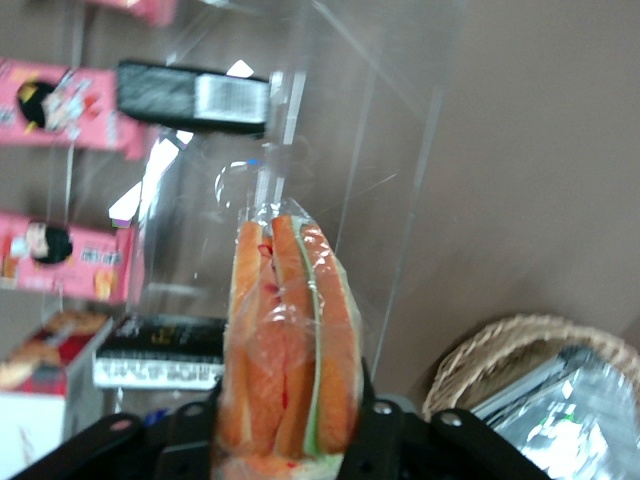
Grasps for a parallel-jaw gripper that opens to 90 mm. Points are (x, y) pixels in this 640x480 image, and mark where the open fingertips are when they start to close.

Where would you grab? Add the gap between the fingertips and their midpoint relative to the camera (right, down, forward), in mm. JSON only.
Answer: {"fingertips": [[203, 154], [207, 55]], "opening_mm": 53, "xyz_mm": [-66, -75, 214]}

